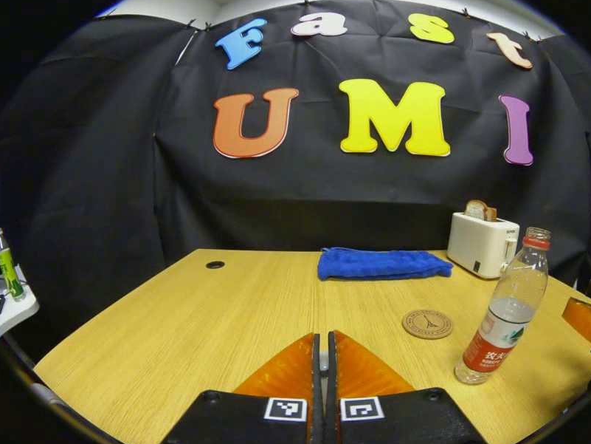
Between pixel (284, 292) and pixel (406, 312), the one that lies farther from the camera is pixel (284, 292).
In camera coordinates, the table at (211, 322) has a depth of 13.5 inches.
The depth of pixel (223, 330) is 12.7 inches.
Pixel (266, 319) appears at a camera distance of 14.2 inches.
